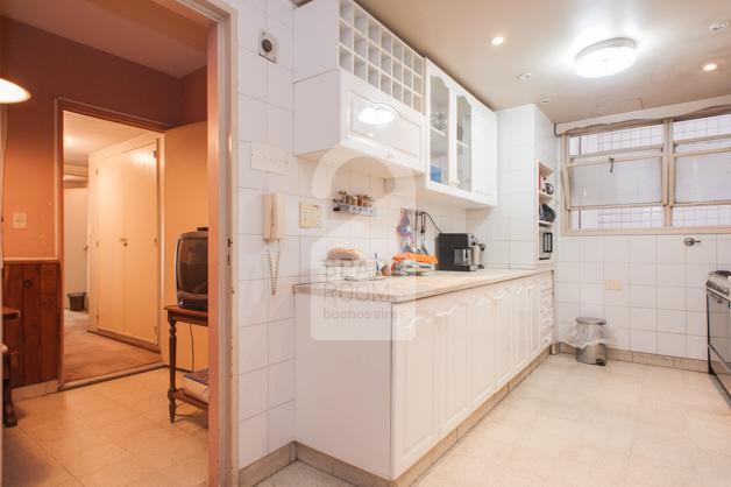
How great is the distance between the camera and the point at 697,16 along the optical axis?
212cm

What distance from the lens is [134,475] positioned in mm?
1751

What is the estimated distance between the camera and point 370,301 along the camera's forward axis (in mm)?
1651

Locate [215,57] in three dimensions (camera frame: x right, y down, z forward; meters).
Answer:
(-0.64, -0.80, 1.66)

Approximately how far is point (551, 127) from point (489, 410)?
113 inches

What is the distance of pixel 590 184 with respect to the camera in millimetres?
3854

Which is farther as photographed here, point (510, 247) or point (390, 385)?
point (510, 247)

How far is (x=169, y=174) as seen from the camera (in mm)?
3252

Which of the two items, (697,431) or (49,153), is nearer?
(697,431)

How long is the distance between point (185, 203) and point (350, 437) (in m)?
2.32

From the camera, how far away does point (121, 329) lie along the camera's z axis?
421 cm

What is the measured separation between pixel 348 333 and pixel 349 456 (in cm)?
53

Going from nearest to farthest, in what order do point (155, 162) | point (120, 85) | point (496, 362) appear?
point (496, 362), point (120, 85), point (155, 162)

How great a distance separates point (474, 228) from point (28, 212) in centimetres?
358

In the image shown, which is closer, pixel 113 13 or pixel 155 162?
pixel 113 13

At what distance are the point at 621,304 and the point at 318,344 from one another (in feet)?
10.5

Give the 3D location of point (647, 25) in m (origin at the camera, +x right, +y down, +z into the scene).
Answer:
(1.60, -1.23, 2.19)

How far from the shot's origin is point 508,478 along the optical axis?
1746mm

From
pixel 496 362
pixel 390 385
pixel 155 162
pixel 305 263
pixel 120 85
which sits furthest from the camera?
pixel 155 162

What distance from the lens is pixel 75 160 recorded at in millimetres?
5727

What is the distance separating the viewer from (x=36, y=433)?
2127 mm

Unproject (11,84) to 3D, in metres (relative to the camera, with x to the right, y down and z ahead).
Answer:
(-1.50, -0.67, 1.63)

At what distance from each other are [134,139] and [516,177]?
3887mm
